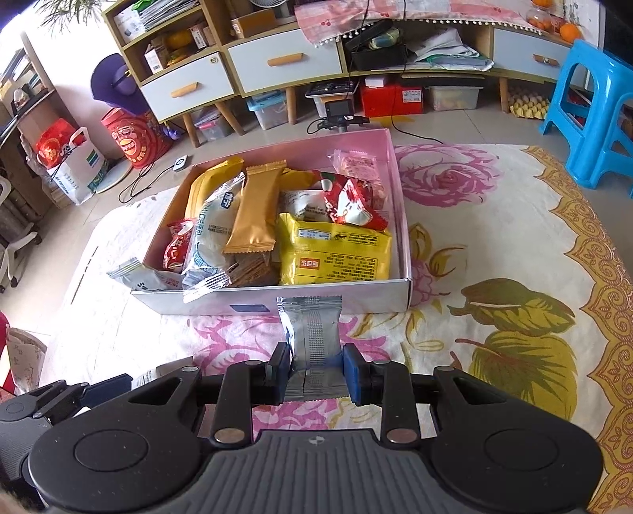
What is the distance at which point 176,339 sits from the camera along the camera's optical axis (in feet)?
0.86

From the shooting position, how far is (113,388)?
189 mm

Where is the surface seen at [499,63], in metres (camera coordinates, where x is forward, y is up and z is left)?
(0.687, 0.775, -0.650)

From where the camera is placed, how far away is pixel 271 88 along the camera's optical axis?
35.51 inches

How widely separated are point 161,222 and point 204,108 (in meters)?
1.06

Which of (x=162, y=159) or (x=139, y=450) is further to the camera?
(x=162, y=159)

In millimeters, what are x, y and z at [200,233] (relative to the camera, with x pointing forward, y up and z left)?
(225, 38, 96)

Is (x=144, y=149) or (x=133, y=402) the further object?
(x=144, y=149)

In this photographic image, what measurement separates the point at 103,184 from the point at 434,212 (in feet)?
5.62

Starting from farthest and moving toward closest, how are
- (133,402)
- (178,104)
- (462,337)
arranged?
(178,104), (462,337), (133,402)

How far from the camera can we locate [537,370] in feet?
0.57

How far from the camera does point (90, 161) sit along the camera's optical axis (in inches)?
46.10

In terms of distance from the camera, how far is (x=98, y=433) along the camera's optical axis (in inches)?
1.78

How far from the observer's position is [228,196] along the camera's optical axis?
25.2cm

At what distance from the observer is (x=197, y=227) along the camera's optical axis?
0.748ft

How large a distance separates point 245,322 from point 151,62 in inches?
46.02

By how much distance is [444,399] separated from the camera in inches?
2.82

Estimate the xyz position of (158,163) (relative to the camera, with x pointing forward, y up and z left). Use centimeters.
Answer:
(117.7, 55.3, 76.0)

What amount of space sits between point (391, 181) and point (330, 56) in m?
0.83

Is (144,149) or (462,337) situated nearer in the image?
(462,337)

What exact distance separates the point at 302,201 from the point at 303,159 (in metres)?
0.12

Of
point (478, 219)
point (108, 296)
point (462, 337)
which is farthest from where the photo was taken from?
point (108, 296)

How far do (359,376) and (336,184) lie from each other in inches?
6.53
